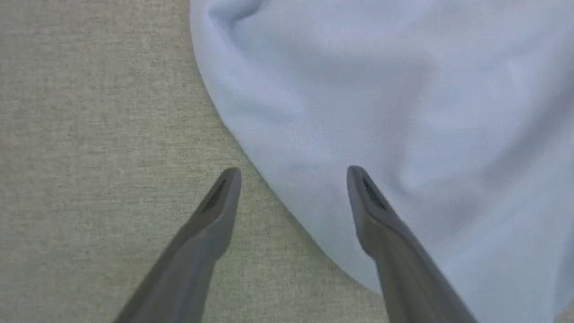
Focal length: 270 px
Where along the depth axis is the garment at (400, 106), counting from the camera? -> 5.5 inches
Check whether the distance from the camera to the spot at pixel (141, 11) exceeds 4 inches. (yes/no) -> Yes
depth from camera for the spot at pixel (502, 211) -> 5.6 inches
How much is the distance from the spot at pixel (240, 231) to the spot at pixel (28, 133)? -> 4.5 inches
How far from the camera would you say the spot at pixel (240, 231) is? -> 5.3 inches
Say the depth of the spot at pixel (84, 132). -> 5.0 inches
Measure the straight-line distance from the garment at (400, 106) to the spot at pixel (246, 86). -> 3.1 inches
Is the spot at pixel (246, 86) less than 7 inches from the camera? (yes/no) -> Yes
